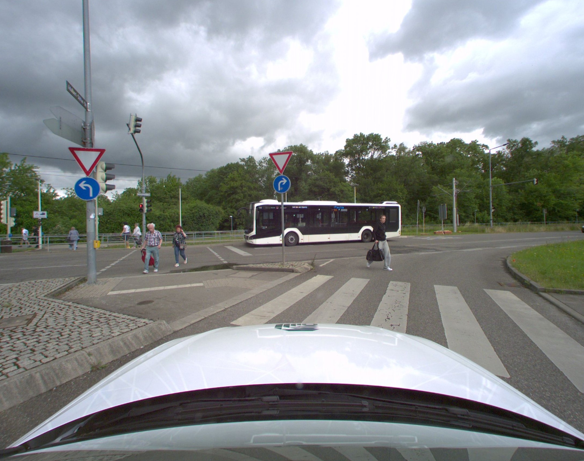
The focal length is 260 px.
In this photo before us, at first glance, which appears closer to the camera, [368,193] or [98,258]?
[98,258]

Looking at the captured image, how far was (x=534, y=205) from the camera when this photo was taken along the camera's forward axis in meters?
58.8

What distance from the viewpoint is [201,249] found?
51.7 ft

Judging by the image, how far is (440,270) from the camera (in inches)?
320

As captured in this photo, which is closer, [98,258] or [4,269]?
[4,269]

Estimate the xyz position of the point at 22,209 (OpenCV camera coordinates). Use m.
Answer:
(-28.02, -2.18, 27.27)

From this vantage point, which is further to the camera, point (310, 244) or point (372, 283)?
point (310, 244)

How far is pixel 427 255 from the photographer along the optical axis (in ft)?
37.9

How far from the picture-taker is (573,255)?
30.0ft

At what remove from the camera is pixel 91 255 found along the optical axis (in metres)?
13.7

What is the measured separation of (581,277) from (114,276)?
12267 mm

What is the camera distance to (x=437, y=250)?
13.6m

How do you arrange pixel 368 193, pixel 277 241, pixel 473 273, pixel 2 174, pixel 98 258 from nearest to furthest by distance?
pixel 473 273 → pixel 98 258 → pixel 277 241 → pixel 2 174 → pixel 368 193

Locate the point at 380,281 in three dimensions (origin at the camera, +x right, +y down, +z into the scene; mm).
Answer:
(2261, 1276, 6728)

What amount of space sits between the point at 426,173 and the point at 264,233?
2313 inches

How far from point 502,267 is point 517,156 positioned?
87.6 metres

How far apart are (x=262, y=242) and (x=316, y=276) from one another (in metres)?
9.48

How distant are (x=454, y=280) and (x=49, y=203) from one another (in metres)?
41.1

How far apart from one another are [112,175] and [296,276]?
18.6 ft

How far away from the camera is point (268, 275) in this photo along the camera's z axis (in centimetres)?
770

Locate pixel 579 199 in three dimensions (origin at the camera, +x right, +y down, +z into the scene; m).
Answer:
(63.40, -6.76, 57.42)

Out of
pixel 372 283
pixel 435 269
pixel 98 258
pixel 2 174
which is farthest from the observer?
pixel 2 174

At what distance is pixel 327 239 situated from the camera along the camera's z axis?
18234 millimetres
